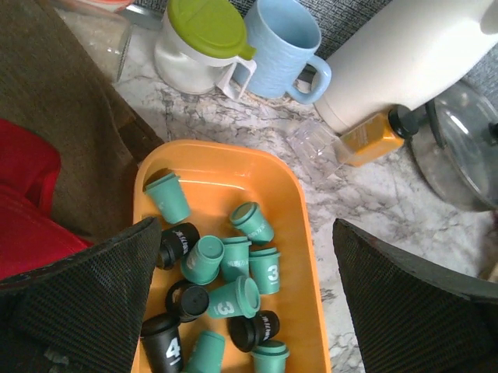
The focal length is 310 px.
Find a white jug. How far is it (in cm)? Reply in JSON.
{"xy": [420, 54], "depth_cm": 34.4}
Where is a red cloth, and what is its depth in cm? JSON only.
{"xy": [23, 202], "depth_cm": 20.4}
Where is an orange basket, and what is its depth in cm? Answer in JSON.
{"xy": [302, 233], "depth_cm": 29.7}
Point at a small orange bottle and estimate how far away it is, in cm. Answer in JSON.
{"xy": [365, 141], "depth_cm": 41.2}
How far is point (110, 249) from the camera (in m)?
0.101
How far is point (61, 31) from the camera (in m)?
0.236
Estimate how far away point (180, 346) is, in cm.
24.7
